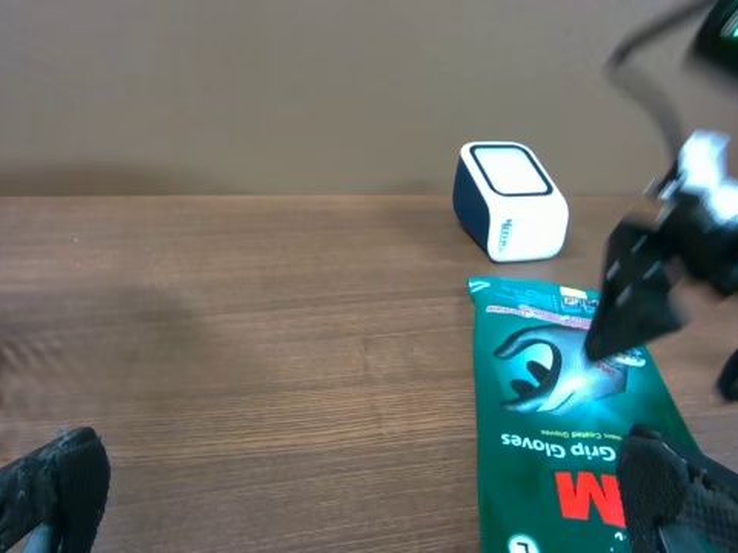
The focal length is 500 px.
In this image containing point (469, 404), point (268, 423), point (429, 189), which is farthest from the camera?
point (429, 189)

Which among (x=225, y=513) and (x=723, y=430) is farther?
(x=723, y=430)

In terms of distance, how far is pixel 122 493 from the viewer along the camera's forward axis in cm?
25.8

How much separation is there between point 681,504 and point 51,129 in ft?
2.031

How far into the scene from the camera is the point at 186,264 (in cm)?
45.4

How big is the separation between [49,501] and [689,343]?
463mm

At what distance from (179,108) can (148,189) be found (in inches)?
4.09

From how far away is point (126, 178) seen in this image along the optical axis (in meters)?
0.565

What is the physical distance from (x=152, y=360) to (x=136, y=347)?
2.0 cm

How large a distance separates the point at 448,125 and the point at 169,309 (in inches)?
15.15

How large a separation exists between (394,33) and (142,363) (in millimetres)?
414

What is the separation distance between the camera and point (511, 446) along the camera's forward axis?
0.297m

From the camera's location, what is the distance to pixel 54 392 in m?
0.314

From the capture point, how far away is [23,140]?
1.716 ft

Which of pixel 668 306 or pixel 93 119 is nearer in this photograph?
pixel 668 306

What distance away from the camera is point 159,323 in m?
0.380

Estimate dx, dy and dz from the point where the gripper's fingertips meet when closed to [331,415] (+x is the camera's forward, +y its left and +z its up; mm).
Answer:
(220, 22, -54)

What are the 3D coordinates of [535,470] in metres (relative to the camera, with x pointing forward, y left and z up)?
(0.281, -0.094, -0.110)

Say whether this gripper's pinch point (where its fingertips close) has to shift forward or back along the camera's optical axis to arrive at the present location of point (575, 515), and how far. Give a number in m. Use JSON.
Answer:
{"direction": "forward", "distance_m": 0.163}

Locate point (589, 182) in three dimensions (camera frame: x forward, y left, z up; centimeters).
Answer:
(67.7, -30.0, 12.8)

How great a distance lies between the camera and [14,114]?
508 mm

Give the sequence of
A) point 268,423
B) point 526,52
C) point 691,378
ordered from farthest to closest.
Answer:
point 526,52, point 691,378, point 268,423

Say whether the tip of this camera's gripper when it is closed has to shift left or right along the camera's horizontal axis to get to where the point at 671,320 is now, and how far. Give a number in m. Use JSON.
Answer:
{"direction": "right", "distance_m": 0.143}

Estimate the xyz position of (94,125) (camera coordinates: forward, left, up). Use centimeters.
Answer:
(52.8, 29.2, 16.2)

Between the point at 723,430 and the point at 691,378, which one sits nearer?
the point at 723,430

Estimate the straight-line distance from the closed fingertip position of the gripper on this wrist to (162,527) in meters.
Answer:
0.202

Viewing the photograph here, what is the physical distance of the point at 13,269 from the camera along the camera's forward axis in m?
0.425
